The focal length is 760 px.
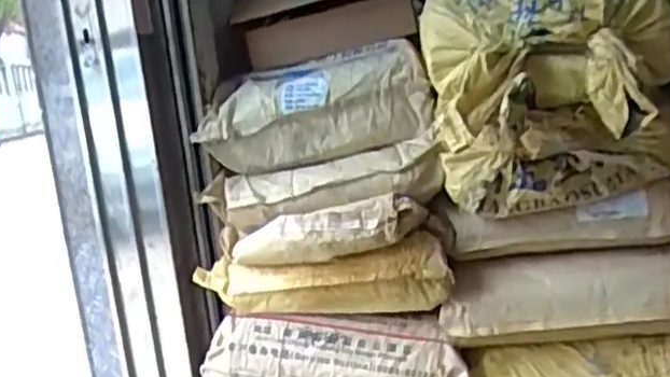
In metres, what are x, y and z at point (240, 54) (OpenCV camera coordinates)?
(-0.167, -0.236, 1.341)

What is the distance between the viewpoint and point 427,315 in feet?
4.167

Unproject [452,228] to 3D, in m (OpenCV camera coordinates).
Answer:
(0.199, 0.069, 1.293)

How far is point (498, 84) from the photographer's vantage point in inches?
43.38

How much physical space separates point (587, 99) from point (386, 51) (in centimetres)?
33.4

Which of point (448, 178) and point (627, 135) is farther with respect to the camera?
point (448, 178)

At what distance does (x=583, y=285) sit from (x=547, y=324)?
10.2 centimetres

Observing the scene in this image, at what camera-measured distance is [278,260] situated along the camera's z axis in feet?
4.133

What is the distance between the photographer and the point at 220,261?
1314 mm

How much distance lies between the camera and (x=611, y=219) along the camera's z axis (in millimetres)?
1198

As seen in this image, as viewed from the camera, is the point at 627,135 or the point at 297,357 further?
the point at 297,357

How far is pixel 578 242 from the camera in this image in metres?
1.228

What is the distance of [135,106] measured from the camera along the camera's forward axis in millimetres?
1286

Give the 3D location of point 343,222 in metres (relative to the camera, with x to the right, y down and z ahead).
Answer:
(0.013, 0.054, 1.210)

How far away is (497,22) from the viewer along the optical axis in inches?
46.44

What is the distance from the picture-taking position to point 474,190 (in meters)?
1.213

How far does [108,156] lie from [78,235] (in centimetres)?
17.1

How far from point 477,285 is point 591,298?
0.585 ft

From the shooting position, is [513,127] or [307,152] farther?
[307,152]

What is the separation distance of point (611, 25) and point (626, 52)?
0.055 metres

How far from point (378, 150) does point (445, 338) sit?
0.332m
